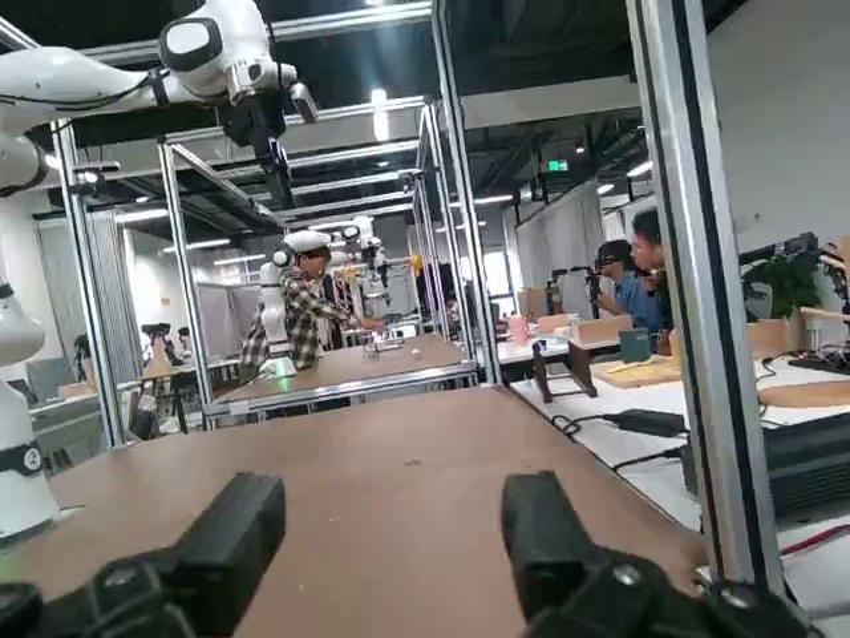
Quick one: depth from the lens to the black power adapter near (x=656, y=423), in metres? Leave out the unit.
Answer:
0.882
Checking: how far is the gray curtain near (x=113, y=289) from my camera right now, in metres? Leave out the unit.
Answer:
5.712
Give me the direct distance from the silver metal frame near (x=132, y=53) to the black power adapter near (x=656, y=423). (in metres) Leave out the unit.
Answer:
1.692
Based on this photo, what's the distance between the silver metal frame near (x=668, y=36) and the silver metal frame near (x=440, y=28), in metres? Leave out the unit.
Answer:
1.345
